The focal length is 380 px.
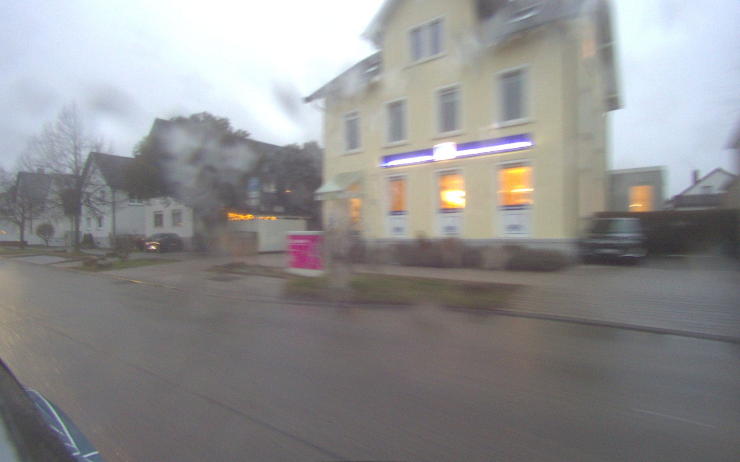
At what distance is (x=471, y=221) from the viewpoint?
15.8 m

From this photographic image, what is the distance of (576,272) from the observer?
38.0 feet

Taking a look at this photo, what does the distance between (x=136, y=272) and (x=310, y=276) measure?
10069 mm

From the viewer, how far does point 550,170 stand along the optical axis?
13904 mm

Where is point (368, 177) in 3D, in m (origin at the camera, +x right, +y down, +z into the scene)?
(0.20, -2.53, 19.13)

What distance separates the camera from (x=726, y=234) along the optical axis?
14.5m

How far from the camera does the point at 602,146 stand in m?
20.5

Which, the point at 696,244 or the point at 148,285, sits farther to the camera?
the point at 696,244

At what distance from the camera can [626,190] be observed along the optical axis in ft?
71.2

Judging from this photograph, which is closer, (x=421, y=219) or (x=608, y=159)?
(x=421, y=219)

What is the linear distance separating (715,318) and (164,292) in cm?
1242

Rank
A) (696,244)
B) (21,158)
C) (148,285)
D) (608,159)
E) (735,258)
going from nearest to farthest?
(148,285), (735,258), (696,244), (608,159), (21,158)

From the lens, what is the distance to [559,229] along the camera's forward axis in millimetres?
13720

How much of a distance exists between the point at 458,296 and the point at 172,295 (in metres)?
7.56

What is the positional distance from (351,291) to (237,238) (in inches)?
673

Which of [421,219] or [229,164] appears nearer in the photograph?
[421,219]

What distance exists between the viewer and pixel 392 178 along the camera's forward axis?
18.3 metres

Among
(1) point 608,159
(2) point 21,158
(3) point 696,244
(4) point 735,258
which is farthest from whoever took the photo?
(2) point 21,158

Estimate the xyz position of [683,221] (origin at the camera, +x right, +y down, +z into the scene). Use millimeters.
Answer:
(12691, -308, 15301)

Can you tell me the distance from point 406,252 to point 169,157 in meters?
15.9

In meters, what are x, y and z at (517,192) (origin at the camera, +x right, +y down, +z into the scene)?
(6.68, -1.57, 16.73)

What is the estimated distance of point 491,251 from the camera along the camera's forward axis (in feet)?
44.5

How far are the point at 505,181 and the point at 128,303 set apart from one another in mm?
13327
